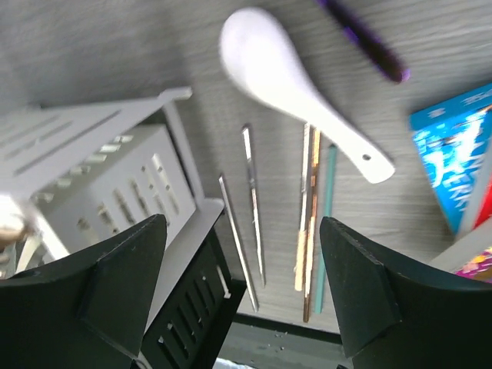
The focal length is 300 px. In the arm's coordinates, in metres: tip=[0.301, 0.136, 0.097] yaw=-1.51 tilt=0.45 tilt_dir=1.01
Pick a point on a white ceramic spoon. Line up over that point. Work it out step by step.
White ceramic spoon: at (258, 55)
Where the gripper would land: (287, 146)
Error right in the picture: about -0.016 m
Error up in the picture: about 0.063 m
Picture right, in the arm's axes = (cos(yaw), sin(yaw)) = (cos(-1.51), sin(-1.51)) = (0.061, -0.998)
Picture up, in the arm's axes = (-sin(yaw), cos(yaw)) = (0.998, 0.061)
Move = error right * picture right + error up * picture up = -0.016 * (0.061, -0.998) + 0.063 * (0.998, 0.061) = (0.062, 0.020) m
Target = tip + move = (0.301, 0.136) + (0.062, 0.020) = (0.363, 0.156) m
Length of the move = sqrt(0.062^2 + 0.020^2) = 0.065 m
Lined up before the move (within 0.02 m)? 0.065 >= 0.02, so no
